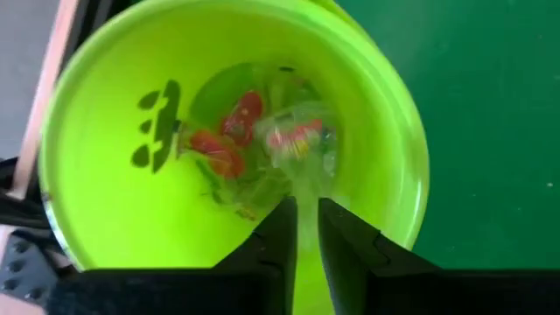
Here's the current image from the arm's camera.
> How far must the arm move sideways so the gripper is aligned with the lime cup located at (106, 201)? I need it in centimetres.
Left 9.4 centimetres
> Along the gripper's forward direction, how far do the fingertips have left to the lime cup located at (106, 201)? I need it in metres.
0.022 metres
